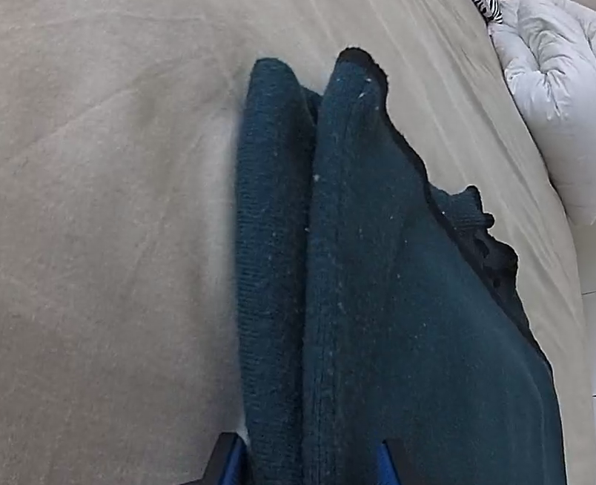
From the lens, the point at 322,61 is about 21.8cm away.
The scene depth at the point at 239,126 is 15.0cm.
The straight-line distance between the point at 351,401 and the point at 1,17 is 14.4cm.
In camera coordinates, the point at 108,105 has a depth of 10.9cm.
The estimated depth of the point at 460,397 from the camera is 20.5cm.
